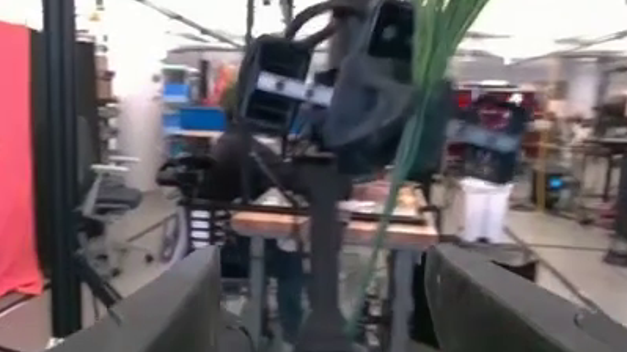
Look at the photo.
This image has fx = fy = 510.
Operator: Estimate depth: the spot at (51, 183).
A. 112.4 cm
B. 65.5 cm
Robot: B.
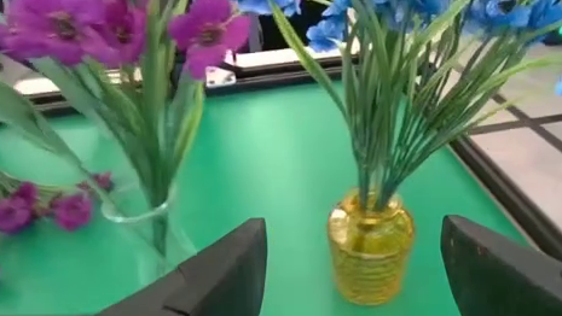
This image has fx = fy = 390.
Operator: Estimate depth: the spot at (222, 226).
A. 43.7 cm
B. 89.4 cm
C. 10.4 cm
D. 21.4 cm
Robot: A.
